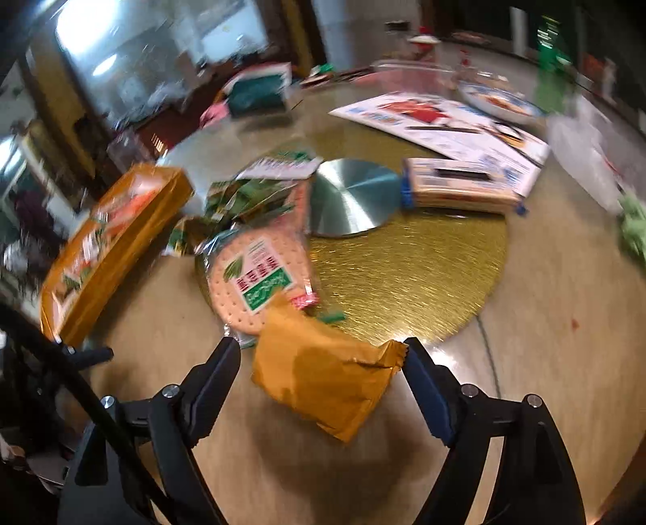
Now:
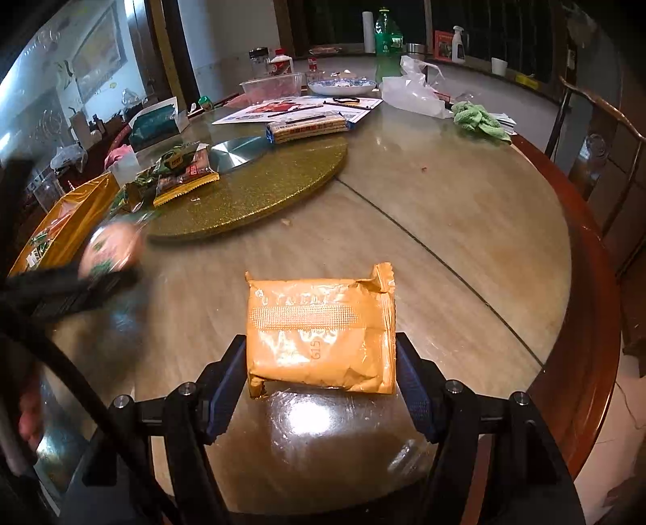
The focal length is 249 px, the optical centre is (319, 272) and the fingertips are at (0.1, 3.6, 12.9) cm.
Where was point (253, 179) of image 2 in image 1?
[371, 260]
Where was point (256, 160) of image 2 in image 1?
[378, 229]
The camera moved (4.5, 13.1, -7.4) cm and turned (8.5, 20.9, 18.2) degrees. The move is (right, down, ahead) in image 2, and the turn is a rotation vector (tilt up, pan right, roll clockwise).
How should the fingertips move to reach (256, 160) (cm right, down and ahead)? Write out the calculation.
Match in image 1: (378, 229)
Lens distortion: too large to triangulate
Depth ≈ 28.0 cm
Right of the camera ≈ -7.9 cm
Down from the camera ≈ -13.9 cm
From the fingertips = (right, down, depth) - fingertips = (-7.9, -13.9, 28.0) - (0.1, 3.6, 12.9) = (-8.0, -17.5, 15.1) cm
If I closed now, would that point be between the fingertips? no
